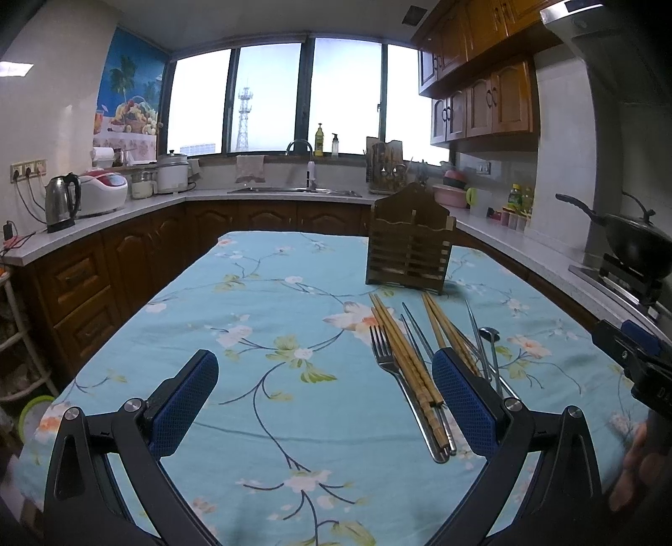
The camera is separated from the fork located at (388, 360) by 26.7 cm.
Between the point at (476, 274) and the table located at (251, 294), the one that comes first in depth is the table located at (251, 294).
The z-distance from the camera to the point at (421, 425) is 18.4 cm.
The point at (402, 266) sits 43.2 cm from the camera.
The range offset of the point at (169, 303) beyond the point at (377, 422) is 14.8 cm.
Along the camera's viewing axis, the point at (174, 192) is 159.9 cm out.
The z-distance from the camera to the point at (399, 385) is 23.2 cm.
